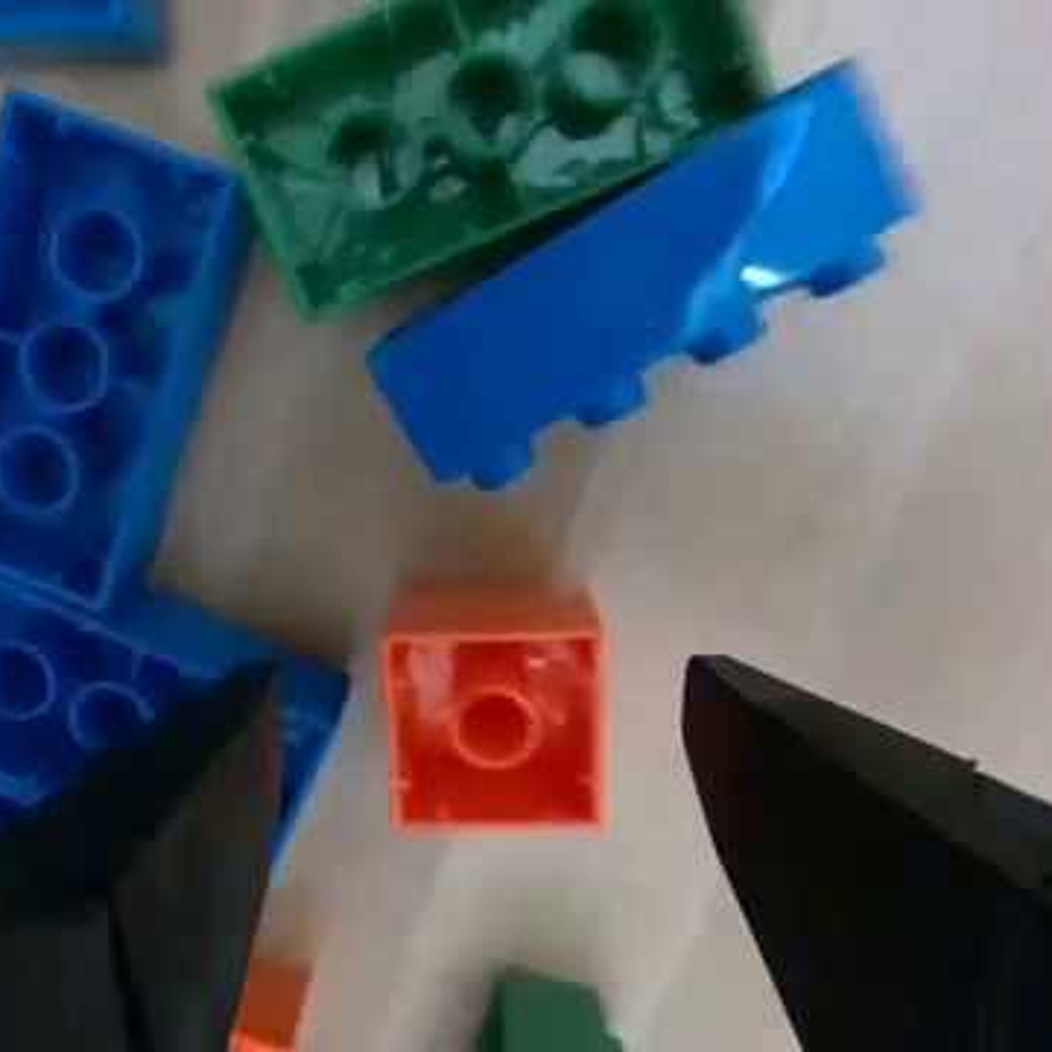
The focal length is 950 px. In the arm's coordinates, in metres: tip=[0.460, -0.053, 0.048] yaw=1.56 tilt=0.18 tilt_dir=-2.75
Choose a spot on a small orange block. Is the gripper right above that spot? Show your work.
Small orange block: pixel (495, 711)
Spot straight below the gripper: (484, 620)
Error right in the picture ≈ 0.001 m
Error up in the picture ≈ -0.014 m
Picture right, in the arm's axes = (cos(yaw), sin(yaw)) = (cos(1.56), sin(1.56)) = (0.011, 1.000)
Picture up, in the arm's axes = (-sin(yaw), cos(yaw)) = (-1.000, 0.011)
Move = error right * picture right + error up * picture up = 0.001 * (0.011, 1.000) + (-0.014) * (-1.000, 0.011) = (0.014, 0.001) m
Goal = tip + move = (0.460, -0.053) + (0.014, 0.001) = (0.474, -0.052) m
Length of the move = sqrt(0.014^2 + 0.001^2) = 0.014 m
Lined up (within 0.02 m)? 0.014 < 0.02, so yes
